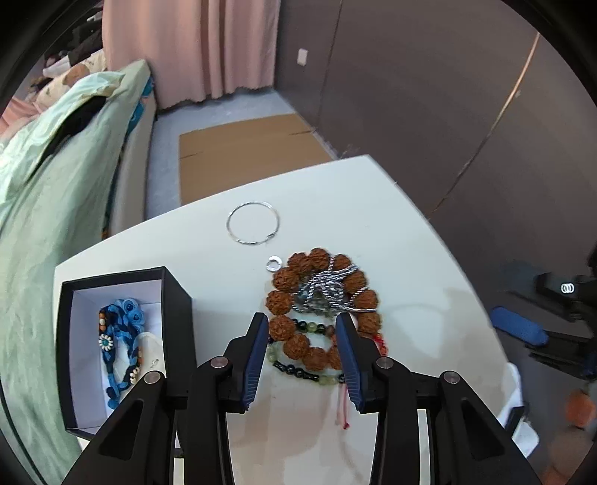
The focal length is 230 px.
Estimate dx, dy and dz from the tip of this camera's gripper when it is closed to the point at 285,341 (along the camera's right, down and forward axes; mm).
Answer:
(-11, 27, 34)

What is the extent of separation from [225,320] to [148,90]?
50.53 inches

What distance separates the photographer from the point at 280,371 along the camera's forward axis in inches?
6.13

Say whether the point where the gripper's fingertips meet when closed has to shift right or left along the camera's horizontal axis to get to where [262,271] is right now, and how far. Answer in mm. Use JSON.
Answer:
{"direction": "left", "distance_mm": 32}

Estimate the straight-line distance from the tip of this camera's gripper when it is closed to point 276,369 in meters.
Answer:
0.056

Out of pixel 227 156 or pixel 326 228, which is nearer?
pixel 326 228

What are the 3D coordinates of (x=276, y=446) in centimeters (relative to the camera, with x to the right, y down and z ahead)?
(-1.8, 13.6, 12.6)

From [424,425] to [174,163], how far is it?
114.8 centimetres

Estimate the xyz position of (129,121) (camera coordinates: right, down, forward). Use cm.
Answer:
(-60.2, -48.4, 52.9)

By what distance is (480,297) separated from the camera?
1.565ft

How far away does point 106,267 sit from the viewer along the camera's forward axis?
0.560ft

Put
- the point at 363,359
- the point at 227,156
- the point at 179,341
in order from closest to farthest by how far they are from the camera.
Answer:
the point at 363,359 < the point at 179,341 < the point at 227,156

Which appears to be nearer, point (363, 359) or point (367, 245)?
point (363, 359)

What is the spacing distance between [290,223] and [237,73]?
4.781ft

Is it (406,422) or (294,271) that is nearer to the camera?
(406,422)

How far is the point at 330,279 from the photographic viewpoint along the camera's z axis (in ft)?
0.562

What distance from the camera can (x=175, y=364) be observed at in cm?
11.0

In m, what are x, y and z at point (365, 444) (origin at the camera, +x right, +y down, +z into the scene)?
(0.050, 0.143, 0.130)

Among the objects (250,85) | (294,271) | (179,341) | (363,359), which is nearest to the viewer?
(363,359)

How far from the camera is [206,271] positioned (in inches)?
7.35

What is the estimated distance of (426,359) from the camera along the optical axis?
0.166 metres

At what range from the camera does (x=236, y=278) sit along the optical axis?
187mm

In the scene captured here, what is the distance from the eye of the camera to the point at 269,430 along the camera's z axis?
132 mm

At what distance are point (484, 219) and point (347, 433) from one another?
0.548m

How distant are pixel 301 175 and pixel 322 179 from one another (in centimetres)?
2.4

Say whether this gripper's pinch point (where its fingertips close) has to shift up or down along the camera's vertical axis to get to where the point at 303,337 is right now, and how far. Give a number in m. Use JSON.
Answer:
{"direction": "down", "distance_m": 0.019}

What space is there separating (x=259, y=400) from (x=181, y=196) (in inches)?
32.77
